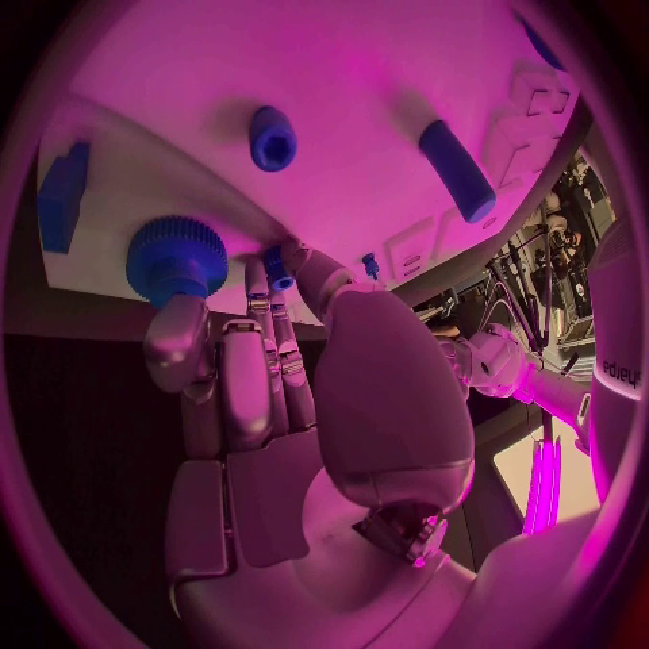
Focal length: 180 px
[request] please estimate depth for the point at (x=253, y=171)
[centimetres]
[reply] Roughly 6.5 centimeters
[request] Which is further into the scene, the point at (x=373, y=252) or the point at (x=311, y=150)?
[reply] The point at (x=373, y=252)
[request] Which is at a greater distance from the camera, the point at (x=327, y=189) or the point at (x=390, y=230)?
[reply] The point at (x=390, y=230)
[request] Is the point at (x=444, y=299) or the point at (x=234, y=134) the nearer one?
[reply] The point at (x=234, y=134)
